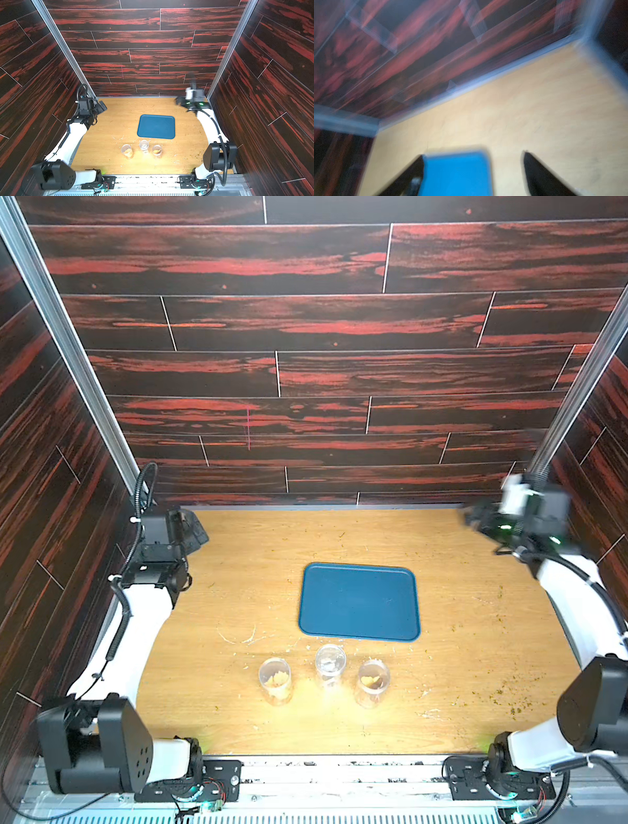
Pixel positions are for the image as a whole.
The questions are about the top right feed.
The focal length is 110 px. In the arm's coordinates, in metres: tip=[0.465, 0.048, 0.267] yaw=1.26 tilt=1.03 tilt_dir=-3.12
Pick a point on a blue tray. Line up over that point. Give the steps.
Blue tray: at (456, 172)
Going straight down, the gripper lands at: (518, 159)
Offset right in the image ≈ -0.200 m
Offset up in the image ≈ -0.040 m
Image right, in the arm's axes = (cos(yaw), sin(yaw)) = (cos(1.26), sin(1.26)) = (0.306, 0.952)
Image up, in the arm's axes = (-sin(yaw), cos(yaw)) = (-0.952, 0.306)
Move = offset right · image right + offset up · image up = -0.200 · (0.306, 0.952) + (-0.040) · (-0.952, 0.306) = (-0.023, -0.203) m
New position = tip + move = (0.465, 0.048) + (-0.023, -0.203) = (0.442, -0.155) m
Distance to move = √((-0.023)² + (-0.203)²) = 0.204 m
Lined up already (within 0.02 m)? 0.204 ≥ 0.02, so no
